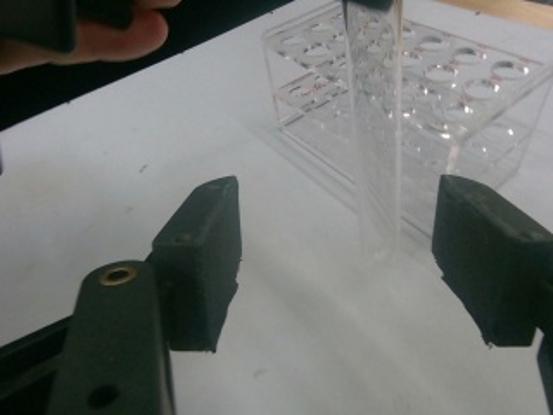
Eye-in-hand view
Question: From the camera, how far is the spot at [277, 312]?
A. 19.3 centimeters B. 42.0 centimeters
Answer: A

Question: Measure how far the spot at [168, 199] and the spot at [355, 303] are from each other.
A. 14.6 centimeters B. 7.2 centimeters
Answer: A

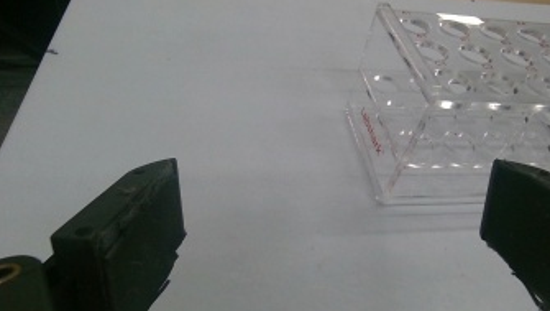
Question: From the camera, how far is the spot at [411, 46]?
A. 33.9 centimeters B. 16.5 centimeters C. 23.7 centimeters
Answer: B

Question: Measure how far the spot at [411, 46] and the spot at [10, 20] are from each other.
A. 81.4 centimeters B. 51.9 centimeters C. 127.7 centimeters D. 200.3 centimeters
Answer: C

